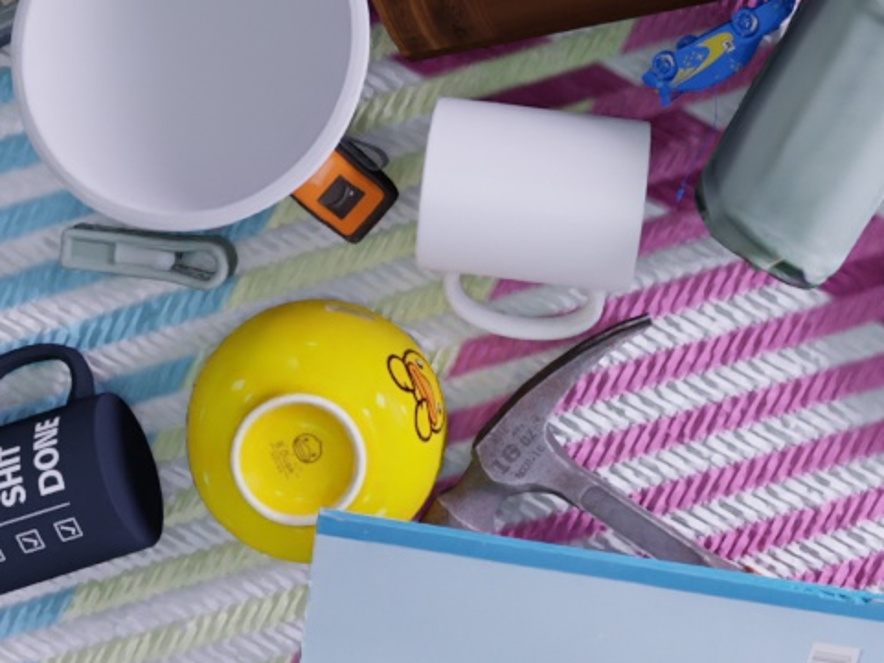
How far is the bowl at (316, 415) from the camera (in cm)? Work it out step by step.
Edges: (310, 298), (310, 559)
Actual size ≈ 11.4 cm
Size in the image = 559 - 298 = 261 px
Focal length ≈ 1690 px
Depth = focal length · actual size / size in the image = 1690 · 11.4 / 261 = 73.8 cm
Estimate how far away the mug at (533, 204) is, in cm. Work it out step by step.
Edges: (533, 107), (533, 341)
Actual size ≈ 10.1 cm
Size in the image = 341 - 107 = 234 px
Depth = focal length · actual size / size in the image = 1690 · 10.1 / 234 = 72.9 cm
